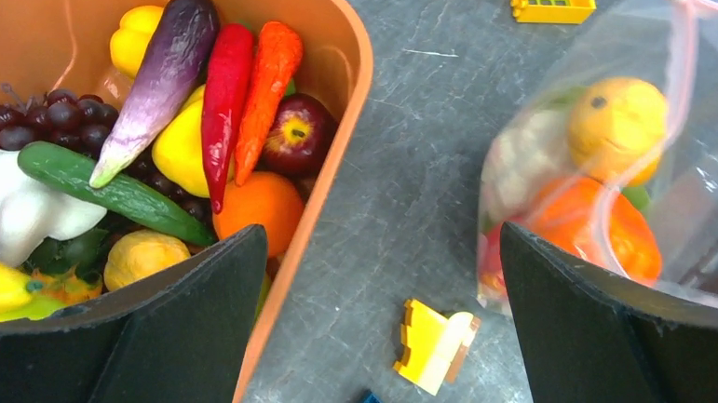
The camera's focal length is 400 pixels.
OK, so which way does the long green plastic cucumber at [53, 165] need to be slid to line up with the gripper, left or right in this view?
Right.
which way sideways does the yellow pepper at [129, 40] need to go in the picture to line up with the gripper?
Right.
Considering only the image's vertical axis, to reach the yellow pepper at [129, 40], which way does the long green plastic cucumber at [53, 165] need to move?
Up.
